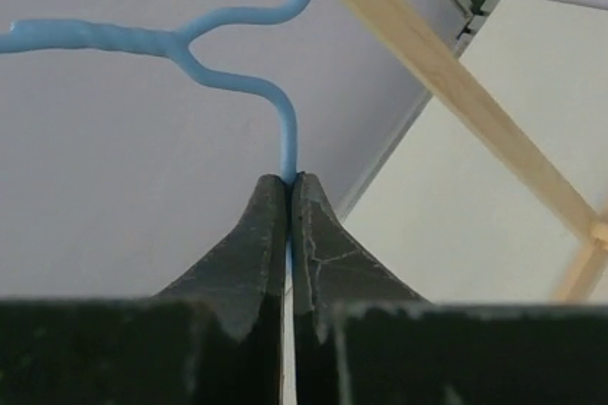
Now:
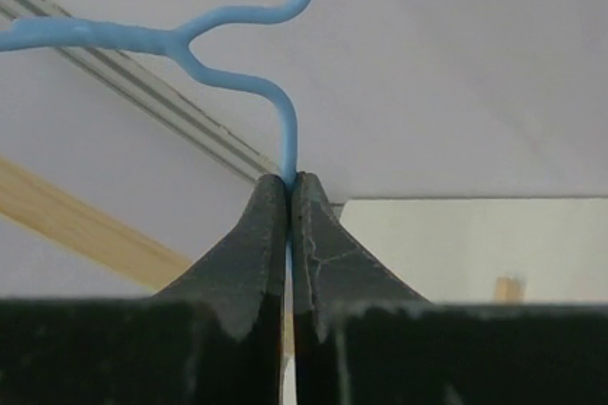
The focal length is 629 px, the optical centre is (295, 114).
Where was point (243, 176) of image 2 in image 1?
out of view
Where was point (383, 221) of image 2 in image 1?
[542, 24]
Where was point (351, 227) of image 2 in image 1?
[505, 21]
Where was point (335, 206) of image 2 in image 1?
out of view
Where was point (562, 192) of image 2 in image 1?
out of view
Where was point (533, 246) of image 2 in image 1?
out of view
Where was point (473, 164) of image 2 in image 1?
out of view
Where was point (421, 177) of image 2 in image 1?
out of view
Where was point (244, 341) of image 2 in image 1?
on the gripper
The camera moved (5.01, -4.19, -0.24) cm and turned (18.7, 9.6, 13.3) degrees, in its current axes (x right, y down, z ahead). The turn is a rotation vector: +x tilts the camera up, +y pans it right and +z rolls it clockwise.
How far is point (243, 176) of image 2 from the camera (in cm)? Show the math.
Match in image 1: out of view, so can't triangulate
Depth ≈ 83.5 cm
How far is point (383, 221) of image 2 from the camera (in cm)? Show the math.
Match in image 1: (542, 24)
Lens distortion: small
Without the rotation = (542, 24) rotated by (-18.7, -9.6, -13.3) degrees = (424, 189)
Shift in x = 424 - 383 = 41 px
Pixels from centre = 424 - 295 = 129 px
Depth = (focal length * move right - pixels from centre * move ahead) / shift = (629 * 5.01 - 129 * (-0.24)) / 41 = (3151.29 - (-30.96)) / 41 = 3182.25 / 41 = 77.6 cm
